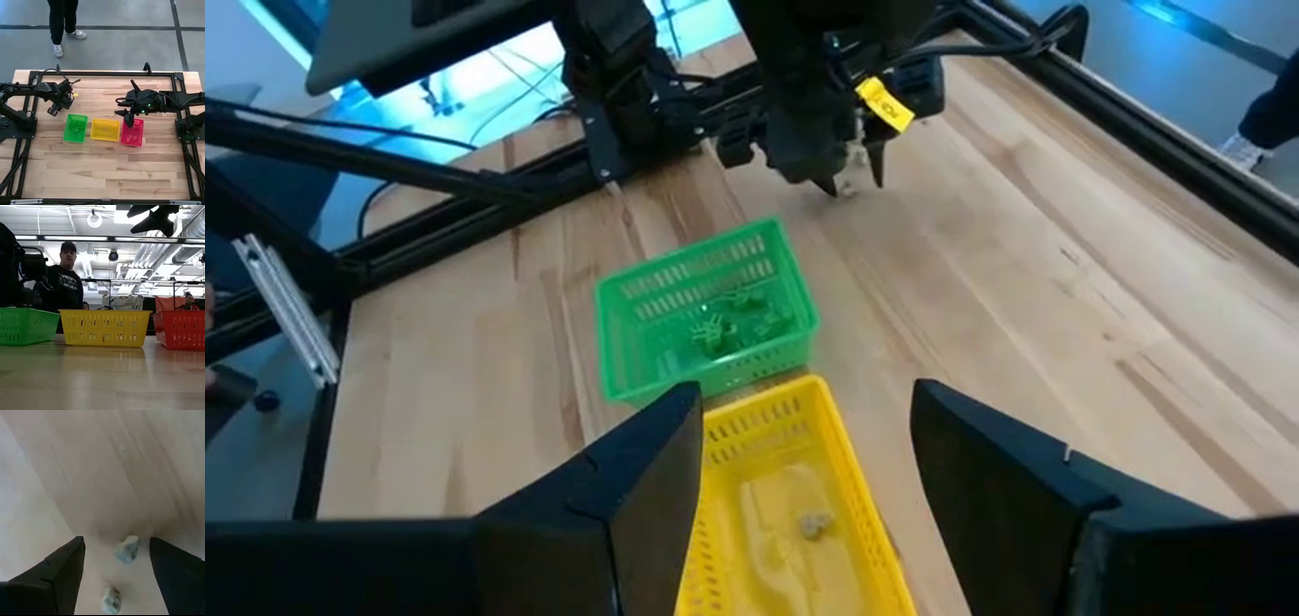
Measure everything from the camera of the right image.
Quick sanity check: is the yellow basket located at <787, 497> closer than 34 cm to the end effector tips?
yes
